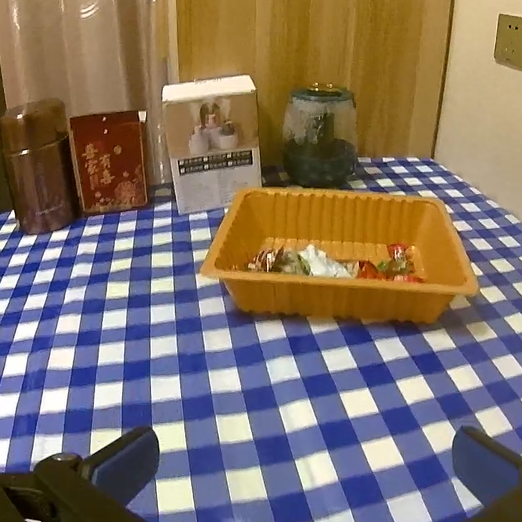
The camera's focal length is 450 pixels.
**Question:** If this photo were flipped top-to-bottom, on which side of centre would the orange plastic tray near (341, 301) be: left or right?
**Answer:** right

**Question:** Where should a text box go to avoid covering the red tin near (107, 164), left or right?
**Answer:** right

